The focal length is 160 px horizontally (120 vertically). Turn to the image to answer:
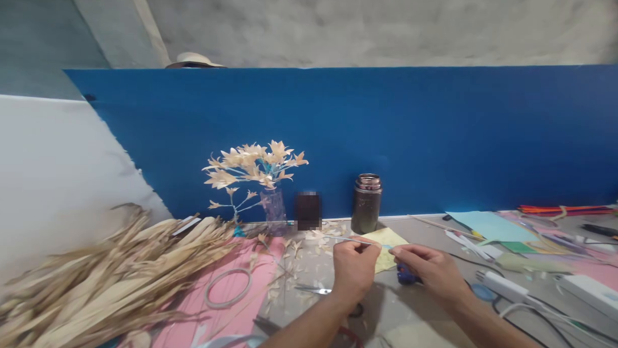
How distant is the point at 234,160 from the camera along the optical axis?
1.123 feet

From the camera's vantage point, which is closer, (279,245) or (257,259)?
(257,259)

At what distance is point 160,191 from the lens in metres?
0.55

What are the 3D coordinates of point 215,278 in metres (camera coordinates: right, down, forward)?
(-0.213, 0.321, 0.384)

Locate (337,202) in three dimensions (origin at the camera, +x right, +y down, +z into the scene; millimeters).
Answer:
(115, 149, 618)

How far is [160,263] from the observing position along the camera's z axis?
1.169ft

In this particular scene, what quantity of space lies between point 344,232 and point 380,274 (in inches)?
6.63

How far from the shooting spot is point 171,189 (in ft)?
1.81

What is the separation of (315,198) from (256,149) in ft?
0.86

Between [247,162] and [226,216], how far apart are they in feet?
1.27

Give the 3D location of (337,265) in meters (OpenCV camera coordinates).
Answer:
(0.046, 0.195, 0.249)

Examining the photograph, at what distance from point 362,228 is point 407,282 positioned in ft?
0.61

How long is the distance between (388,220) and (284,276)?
0.40 m

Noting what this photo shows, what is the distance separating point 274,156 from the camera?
364 millimetres

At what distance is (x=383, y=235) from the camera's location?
468mm

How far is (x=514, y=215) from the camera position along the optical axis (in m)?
0.52

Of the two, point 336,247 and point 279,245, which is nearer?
point 336,247

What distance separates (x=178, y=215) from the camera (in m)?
0.59

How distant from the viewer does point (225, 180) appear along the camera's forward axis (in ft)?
1.03

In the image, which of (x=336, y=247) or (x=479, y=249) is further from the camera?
(x=479, y=249)

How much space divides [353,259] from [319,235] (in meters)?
0.07
